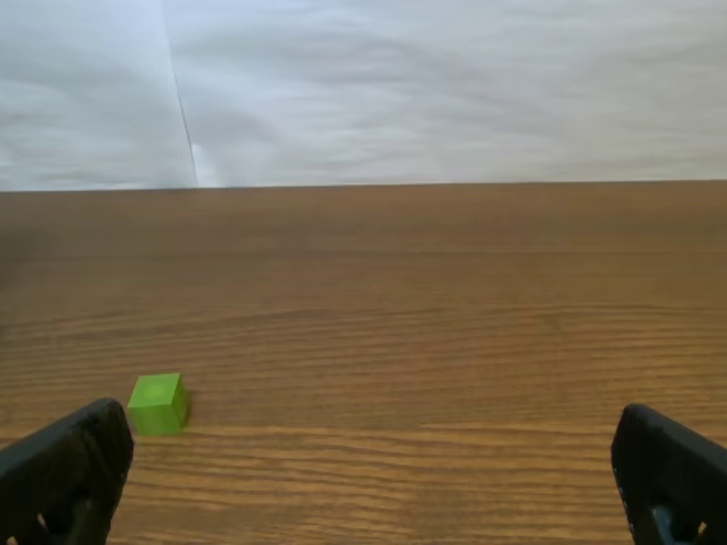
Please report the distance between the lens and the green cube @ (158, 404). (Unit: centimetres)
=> 29.5 cm.
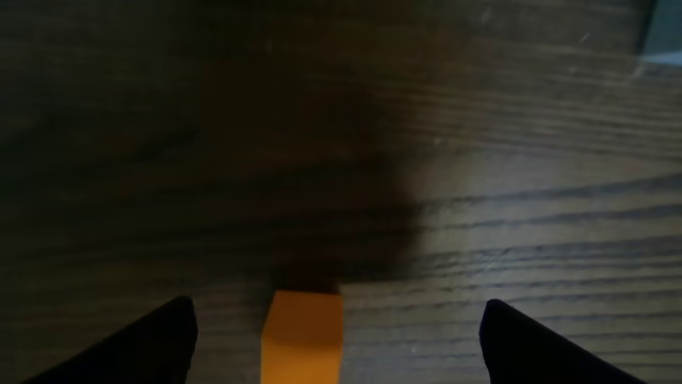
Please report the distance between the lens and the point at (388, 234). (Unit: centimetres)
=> 12.8 cm.
